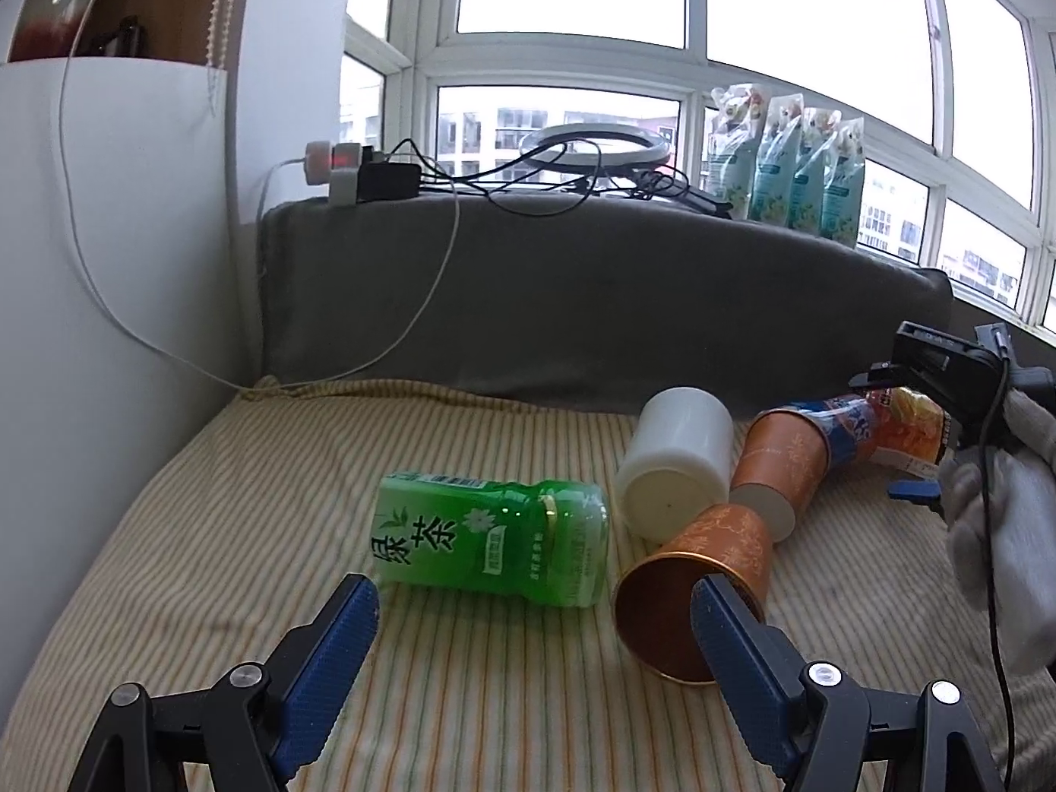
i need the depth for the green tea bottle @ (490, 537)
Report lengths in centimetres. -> Close to 21.9 cm.
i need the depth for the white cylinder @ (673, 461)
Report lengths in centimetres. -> Close to 25.8 cm.
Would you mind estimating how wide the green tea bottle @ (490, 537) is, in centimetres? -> Something like 5.5 cm.
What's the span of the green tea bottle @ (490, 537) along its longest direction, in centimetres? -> I'd guess 11.6 cm.
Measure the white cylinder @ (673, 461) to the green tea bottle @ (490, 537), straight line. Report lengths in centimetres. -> Roughly 11.3 cm in a straight line.
